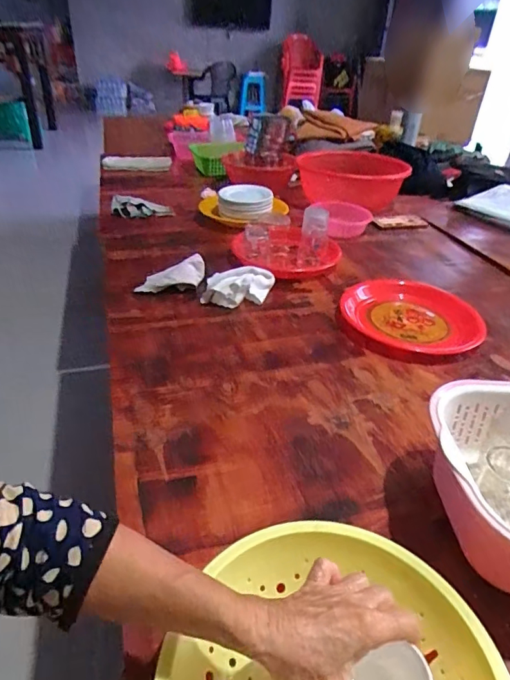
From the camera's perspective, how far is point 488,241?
4.297 feet

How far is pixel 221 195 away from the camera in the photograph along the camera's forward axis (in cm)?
129.9

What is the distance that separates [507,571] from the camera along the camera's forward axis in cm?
42.0

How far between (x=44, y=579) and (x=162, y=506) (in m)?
0.23

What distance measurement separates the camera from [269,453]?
0.59 meters

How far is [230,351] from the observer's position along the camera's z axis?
0.78m

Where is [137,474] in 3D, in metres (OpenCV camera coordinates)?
(-0.144, 0.164, 0.562)

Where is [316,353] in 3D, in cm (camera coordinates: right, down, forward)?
(10.5, 2.4, 78.3)

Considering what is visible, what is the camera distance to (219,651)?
0.39m

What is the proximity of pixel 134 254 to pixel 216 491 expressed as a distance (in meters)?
0.75

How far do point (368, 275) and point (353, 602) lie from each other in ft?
2.58

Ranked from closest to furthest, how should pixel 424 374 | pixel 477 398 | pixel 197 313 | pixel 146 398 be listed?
pixel 477 398 < pixel 146 398 < pixel 424 374 < pixel 197 313

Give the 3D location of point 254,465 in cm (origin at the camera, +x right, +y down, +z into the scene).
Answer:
(0.0, 15.7, 57.1)

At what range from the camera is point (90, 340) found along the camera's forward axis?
4.927 feet

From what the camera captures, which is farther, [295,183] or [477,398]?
[295,183]

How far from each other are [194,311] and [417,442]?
0.47 m

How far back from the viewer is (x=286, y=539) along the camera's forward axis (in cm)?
42.8

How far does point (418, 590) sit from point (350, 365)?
1.277ft

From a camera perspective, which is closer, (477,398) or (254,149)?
(477,398)

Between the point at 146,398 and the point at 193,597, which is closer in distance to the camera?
the point at 193,597

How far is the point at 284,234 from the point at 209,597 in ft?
3.08

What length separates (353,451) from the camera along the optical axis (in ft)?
1.99

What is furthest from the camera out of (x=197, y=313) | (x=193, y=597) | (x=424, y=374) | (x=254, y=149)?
(x=254, y=149)
